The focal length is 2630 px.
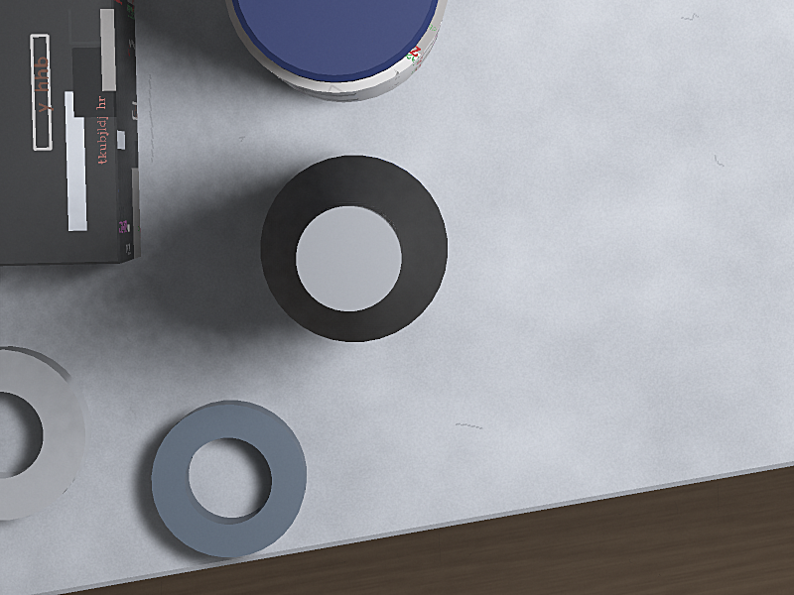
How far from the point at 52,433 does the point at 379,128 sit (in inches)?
6.50

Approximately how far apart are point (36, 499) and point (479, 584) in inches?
33.79

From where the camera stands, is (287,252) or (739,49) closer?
(287,252)

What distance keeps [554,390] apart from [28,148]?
218 millimetres

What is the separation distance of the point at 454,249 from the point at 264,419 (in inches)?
3.74

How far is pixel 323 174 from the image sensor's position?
829 millimetres

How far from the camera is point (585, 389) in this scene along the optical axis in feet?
3.222

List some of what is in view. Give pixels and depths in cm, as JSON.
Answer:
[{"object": "bottle", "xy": [353, 248], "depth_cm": 74.8}]

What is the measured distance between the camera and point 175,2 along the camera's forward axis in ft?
3.199

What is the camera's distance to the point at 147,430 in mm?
983

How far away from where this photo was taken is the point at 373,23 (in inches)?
32.51

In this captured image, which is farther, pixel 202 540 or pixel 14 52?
pixel 202 540

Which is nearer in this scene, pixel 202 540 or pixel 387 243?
pixel 387 243

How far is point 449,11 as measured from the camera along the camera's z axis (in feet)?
3.199

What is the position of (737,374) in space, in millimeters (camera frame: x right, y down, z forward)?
(127, 29, 982)

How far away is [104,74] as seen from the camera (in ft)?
2.962

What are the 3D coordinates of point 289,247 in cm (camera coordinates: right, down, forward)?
(-3.3, -1.5, 81.2)

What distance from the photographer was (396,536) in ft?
5.879
